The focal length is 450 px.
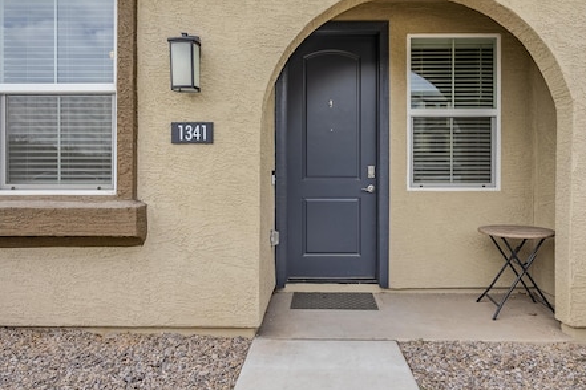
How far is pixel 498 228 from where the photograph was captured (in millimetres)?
3995

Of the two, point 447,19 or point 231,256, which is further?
point 447,19

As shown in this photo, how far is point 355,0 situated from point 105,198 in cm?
245

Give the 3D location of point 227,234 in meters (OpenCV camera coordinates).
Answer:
(-0.49, 0.30, 3.44)

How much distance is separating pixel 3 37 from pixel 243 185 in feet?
7.13

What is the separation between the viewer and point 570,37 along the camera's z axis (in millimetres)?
3256

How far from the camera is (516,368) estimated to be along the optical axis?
2996 mm

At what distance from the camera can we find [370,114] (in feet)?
15.1

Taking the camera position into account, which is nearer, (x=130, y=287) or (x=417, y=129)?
(x=130, y=287)

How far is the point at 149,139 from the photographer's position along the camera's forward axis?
3.45 metres

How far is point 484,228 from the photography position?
401cm

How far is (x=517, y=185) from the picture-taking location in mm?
4392

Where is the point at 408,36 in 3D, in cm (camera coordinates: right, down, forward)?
(117, -161, 444)

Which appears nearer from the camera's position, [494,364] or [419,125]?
[494,364]

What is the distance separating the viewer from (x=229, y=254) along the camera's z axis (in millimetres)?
3443

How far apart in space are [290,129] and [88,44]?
6.59 ft

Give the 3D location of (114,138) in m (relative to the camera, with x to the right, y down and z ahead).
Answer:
(-1.36, -0.44, 3.48)

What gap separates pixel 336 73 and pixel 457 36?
1259 mm

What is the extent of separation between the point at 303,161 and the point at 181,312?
6.52 feet

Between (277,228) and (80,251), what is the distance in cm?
183

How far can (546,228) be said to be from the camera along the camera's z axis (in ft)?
13.3
